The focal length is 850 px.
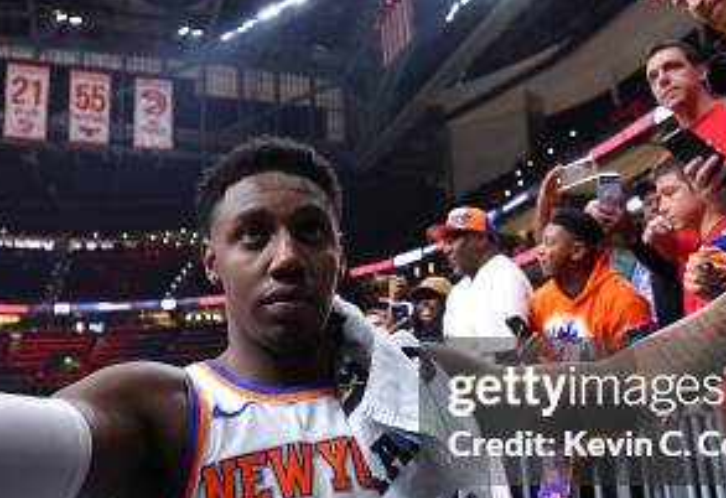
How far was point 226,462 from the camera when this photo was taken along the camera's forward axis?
1.63 m

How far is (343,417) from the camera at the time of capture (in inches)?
69.3

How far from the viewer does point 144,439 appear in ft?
5.16

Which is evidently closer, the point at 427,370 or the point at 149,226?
the point at 427,370

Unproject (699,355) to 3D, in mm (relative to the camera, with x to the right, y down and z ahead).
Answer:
(612, 195, 1624)

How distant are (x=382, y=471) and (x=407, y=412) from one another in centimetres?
12

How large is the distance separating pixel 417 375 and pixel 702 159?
5.22 ft

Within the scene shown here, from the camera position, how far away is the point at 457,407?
178cm

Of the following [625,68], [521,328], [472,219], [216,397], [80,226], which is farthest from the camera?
[80,226]

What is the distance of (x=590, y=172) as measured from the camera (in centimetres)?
418

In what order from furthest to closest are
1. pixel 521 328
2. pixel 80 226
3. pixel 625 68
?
pixel 80 226 > pixel 625 68 > pixel 521 328

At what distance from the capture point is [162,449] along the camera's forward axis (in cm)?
160

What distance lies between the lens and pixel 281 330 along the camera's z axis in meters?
1.75

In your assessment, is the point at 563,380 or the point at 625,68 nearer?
the point at 563,380

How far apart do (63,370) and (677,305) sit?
30.1 m

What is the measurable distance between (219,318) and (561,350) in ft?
88.9

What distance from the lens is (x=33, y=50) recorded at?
20.9m

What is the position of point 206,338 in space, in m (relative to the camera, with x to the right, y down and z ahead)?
(-5.36, 3.04, 28.57)

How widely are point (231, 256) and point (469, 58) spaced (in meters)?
14.7

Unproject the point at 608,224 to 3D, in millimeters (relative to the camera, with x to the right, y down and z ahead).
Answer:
(1051, -109, 3794)

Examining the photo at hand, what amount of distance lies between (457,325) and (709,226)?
6.68ft

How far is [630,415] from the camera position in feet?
6.16

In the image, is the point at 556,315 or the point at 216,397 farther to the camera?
the point at 556,315
